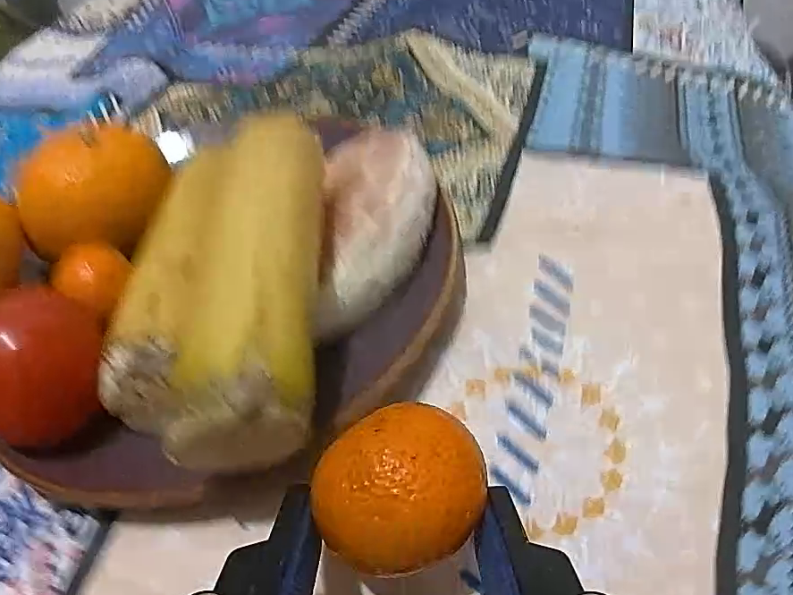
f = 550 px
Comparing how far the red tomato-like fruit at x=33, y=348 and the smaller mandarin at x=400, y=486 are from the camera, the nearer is the smaller mandarin.
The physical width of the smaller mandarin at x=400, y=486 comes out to 3.4 centimeters.
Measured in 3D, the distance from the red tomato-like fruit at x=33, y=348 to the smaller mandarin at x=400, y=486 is 10.8 centimeters.
